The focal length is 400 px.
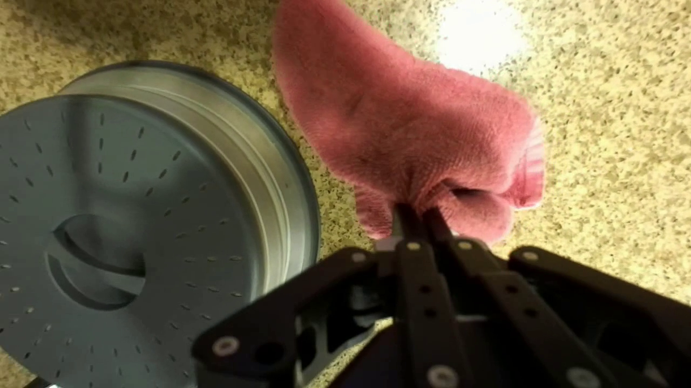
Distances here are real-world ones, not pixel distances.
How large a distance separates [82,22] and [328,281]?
31.8 cm

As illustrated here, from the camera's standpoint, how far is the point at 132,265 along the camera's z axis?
25.5 centimetres

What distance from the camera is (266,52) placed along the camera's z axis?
296 mm

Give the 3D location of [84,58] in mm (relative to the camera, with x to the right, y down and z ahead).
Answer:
(-206, -107, 309)

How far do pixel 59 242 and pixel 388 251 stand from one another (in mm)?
229

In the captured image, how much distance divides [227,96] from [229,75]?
2.2 centimetres

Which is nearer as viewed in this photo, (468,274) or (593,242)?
(468,274)

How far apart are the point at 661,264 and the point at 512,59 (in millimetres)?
195

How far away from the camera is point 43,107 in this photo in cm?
23.3

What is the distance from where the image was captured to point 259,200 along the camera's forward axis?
25.7 centimetres

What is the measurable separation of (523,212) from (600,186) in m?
0.057

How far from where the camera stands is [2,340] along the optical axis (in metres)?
0.272

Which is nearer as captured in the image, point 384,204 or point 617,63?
point 384,204

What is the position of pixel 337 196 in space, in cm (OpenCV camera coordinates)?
(-0.9, 0.1, 31.5)

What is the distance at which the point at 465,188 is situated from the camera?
165mm

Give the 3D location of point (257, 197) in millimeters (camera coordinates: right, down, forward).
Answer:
(-59, 2, 256)

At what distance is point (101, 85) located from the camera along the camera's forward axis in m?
0.255

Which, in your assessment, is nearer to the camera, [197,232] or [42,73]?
[197,232]

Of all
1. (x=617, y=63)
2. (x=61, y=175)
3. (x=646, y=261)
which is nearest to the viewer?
(x=61, y=175)

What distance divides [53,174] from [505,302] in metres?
0.265

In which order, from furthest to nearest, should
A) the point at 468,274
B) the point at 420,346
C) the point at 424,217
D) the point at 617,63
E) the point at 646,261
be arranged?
the point at 646,261 → the point at 617,63 → the point at 424,217 → the point at 468,274 → the point at 420,346

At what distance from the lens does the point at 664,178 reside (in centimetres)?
29.0

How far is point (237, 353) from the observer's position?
3.28 inches
